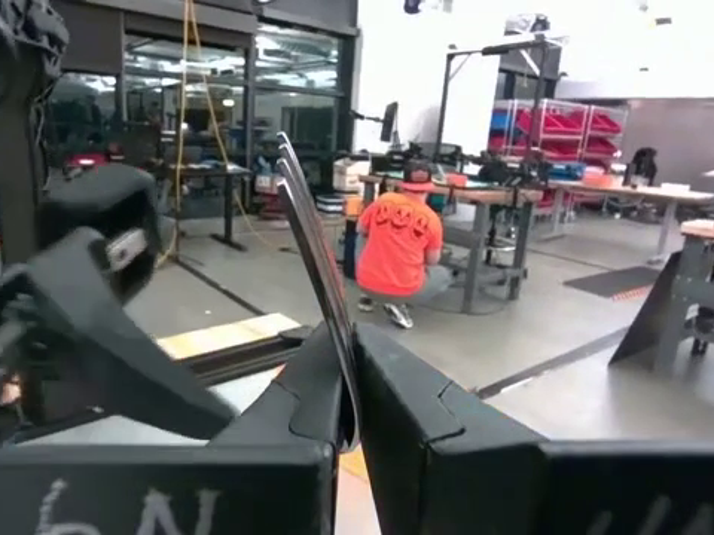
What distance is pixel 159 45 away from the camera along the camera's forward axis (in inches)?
167.78

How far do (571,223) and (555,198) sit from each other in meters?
0.64

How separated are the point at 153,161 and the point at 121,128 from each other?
350mm

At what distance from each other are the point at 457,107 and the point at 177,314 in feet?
11.34

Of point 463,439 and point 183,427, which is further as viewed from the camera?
point 183,427

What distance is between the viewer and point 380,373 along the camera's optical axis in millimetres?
82

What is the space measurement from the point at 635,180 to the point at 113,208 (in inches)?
232.38

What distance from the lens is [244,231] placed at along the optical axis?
4965 millimetres

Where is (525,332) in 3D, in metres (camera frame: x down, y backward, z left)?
(0.398, -3.093, -1.032)

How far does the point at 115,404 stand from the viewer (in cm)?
14.5

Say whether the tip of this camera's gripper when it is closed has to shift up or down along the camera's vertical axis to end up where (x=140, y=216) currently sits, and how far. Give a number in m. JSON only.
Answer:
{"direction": "up", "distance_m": 0.038}

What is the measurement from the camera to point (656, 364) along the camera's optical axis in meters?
2.72

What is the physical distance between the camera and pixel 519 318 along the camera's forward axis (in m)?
3.28

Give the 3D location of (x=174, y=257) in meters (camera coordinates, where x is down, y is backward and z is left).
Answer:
(-0.082, -3.938, 1.539)

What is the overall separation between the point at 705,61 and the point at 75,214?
6.42 metres

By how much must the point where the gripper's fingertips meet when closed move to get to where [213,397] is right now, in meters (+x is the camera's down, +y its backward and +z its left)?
(0.019, -0.022, 0.040)

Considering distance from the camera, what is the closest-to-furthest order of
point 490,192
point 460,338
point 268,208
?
point 460,338
point 490,192
point 268,208

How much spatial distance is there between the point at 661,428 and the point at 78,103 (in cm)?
447.2

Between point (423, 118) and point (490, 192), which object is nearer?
point (490, 192)

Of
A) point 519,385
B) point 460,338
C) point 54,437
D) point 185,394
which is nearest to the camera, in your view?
point 185,394

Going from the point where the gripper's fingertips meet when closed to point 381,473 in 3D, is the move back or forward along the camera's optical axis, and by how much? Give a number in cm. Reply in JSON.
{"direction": "back", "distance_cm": 2.7}

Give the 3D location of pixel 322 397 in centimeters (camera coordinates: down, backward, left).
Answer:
(1.9, -7.0, 0.5)

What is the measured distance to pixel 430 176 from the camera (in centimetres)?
349.8

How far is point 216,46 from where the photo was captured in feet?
15.00

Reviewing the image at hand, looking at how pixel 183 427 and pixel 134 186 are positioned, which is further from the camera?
pixel 134 186

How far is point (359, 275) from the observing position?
112.95 inches

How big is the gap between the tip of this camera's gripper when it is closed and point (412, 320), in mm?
3056
